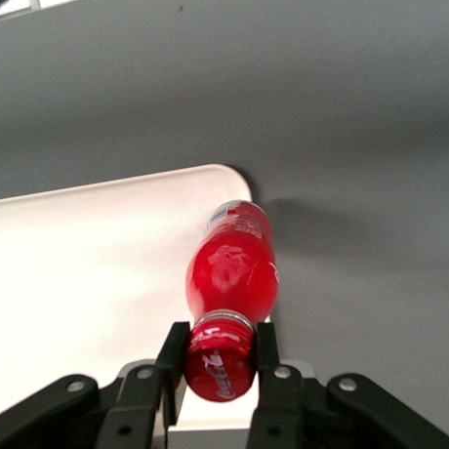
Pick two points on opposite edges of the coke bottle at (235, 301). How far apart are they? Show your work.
Physical size ≈ 4.3 cm
Endpoints: (187, 301), (274, 301)
Size in pixels = 274 − 187 = 87 px
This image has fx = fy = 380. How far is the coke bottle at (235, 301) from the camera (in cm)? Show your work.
Depth = focal length × physical size / size in pixels = 380 × 4.3 / 87 = 18.8 cm
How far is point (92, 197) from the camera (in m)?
0.383
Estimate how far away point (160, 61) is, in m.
0.356
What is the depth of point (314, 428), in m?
0.097
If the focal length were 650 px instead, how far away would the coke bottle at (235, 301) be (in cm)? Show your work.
Depth = focal length × physical size / size in pixels = 650 × 4.3 / 87 = 32.1 cm
